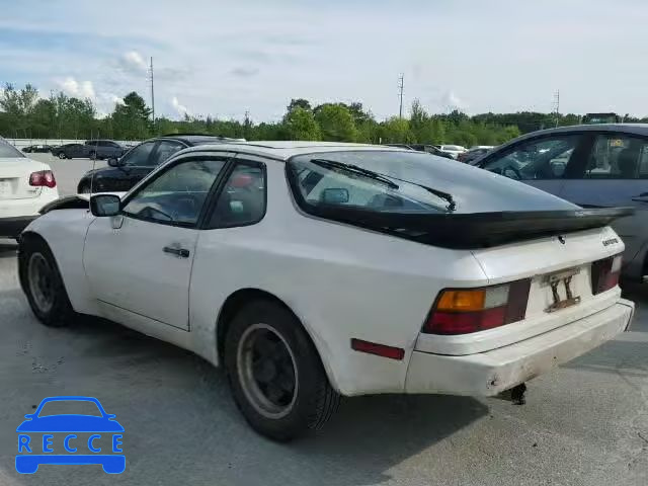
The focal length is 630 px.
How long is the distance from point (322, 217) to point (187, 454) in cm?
131

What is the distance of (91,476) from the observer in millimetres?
2854

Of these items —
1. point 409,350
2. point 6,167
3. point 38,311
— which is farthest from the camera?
point 6,167

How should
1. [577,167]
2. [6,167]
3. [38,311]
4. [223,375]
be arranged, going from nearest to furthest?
[223,375] < [38,311] < [577,167] < [6,167]

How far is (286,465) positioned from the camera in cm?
293

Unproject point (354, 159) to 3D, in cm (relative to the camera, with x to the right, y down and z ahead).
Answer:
(17, -47, 355)

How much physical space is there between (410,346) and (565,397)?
5.34ft

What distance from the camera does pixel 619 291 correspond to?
3.53m

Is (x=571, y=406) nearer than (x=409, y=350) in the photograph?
No

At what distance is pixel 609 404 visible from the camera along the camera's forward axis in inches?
143

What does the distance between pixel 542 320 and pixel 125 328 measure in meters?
3.24

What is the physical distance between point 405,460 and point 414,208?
3.95 ft

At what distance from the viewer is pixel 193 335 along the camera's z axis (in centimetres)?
350

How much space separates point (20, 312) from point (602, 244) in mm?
4446

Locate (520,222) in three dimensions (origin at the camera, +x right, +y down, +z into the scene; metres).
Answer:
(0.85, -0.09, 2.72)

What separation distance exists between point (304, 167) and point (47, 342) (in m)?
2.51

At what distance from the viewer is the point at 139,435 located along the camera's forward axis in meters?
3.20

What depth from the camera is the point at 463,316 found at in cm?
256

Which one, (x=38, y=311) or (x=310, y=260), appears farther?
(x=38, y=311)

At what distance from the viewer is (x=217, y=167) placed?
3621 millimetres

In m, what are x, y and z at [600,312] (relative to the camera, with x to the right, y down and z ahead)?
(1.44, 0.36, 3.28)

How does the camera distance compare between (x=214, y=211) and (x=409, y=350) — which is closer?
(x=409, y=350)

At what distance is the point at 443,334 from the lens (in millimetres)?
2564
